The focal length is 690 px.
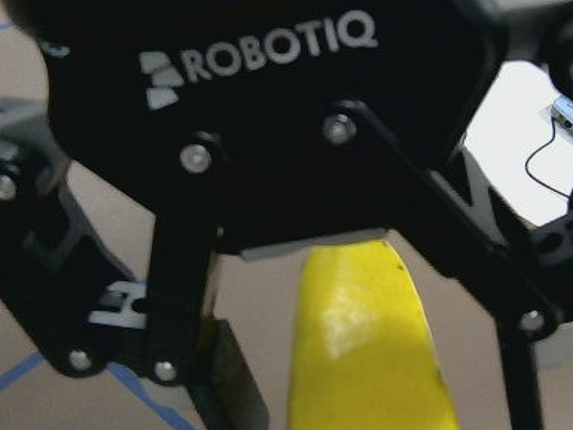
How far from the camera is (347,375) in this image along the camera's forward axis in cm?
15.9

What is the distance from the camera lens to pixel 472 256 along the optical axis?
0.429 feet

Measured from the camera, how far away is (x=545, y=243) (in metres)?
0.14

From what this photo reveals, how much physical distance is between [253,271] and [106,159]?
0.47 metres

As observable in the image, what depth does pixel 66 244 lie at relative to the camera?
0.477 feet

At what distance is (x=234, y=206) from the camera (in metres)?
0.13

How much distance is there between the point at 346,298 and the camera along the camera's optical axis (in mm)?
184

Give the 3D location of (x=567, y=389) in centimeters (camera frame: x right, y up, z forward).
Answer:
(22.7, -14.1, 54.7)

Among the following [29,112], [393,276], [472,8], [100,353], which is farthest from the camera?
[393,276]

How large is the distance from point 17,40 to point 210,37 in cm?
76.6

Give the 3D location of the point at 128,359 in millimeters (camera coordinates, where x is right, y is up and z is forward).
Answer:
(-36, -33, 159)

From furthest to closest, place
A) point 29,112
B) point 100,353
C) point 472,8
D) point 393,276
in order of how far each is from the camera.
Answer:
1. point 393,276
2. point 100,353
3. point 29,112
4. point 472,8

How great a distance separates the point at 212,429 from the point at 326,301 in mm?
44

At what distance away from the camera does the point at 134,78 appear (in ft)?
0.37

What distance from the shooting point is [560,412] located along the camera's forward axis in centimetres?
53.0

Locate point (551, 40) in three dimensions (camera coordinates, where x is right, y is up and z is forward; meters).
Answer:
(0.042, 0.028, 0.107)

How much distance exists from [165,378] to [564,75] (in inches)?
4.22

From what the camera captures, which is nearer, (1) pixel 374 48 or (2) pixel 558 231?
(1) pixel 374 48

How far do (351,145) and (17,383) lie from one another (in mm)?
439

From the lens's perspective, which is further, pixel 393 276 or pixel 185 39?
pixel 393 276

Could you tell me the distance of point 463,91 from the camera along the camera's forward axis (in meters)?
0.11

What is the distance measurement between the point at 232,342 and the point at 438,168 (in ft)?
0.26

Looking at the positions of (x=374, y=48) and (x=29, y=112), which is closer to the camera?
(x=374, y=48)
